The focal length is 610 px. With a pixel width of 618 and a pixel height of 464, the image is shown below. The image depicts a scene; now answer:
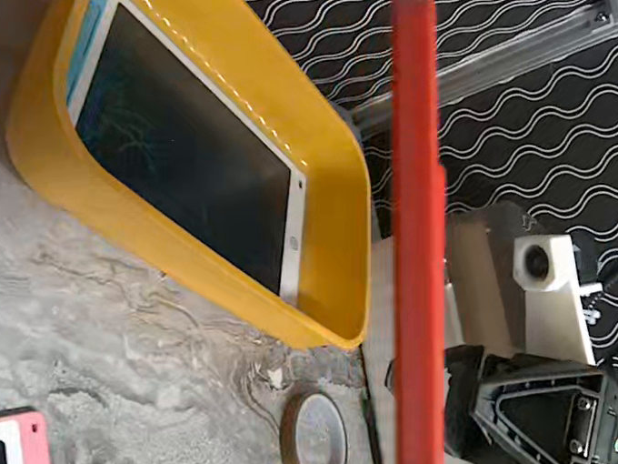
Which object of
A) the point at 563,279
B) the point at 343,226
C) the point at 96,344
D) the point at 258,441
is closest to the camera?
the point at 563,279

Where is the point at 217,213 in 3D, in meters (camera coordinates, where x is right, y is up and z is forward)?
(-0.070, 0.014, 0.533)

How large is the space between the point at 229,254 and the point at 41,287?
0.537 feet

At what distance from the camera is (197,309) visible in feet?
1.600

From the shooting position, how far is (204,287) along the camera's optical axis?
18.63 inches

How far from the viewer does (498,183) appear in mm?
800

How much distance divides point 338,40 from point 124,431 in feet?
1.601

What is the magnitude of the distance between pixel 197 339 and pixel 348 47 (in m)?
0.420

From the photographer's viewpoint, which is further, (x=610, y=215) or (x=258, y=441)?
(x=610, y=215)

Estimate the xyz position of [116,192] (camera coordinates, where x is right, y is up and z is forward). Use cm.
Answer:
(-10.5, 2.1, 38.2)

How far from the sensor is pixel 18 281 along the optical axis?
1.266 ft

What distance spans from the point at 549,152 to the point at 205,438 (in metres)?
0.548

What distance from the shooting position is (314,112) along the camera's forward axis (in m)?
0.616

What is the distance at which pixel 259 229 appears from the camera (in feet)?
1.885

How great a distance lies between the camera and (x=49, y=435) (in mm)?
382

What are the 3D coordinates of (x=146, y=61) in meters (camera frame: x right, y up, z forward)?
(-0.115, 0.119, 0.495)

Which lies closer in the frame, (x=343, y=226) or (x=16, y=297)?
(x=16, y=297)

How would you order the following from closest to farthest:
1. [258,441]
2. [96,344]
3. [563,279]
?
[563,279] < [96,344] < [258,441]

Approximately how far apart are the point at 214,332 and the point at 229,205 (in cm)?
10.7

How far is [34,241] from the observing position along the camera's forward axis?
39.7cm

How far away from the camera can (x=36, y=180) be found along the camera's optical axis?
1.299 feet

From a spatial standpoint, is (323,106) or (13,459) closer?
(13,459)

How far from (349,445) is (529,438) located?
13.04 inches
